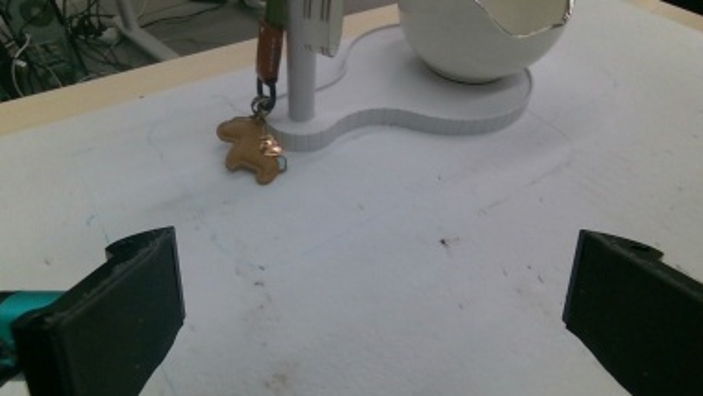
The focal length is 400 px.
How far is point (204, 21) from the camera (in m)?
1.836
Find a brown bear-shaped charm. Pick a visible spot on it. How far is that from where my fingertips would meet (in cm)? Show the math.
Where the fingertips would meet: at (369, 244), depth ≈ 11.2 cm
Brown bear-shaped charm: at (256, 152), depth ≈ 27.6 cm
Forward = object depth - fingertip depth = 27.6 - 11.2 = 16.4 cm
Right of the fingertips ≈ -6.2 cm
Down from the fingertips ≈ -5.4 cm
Straight-line distance = sqrt(forward^2 + right^2 + down^2) = sqrt(16.4^2 + (-6.2)^2 + (-5.4)^2) = 18.3 cm
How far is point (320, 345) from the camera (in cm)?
19.9
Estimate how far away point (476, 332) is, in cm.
20.8
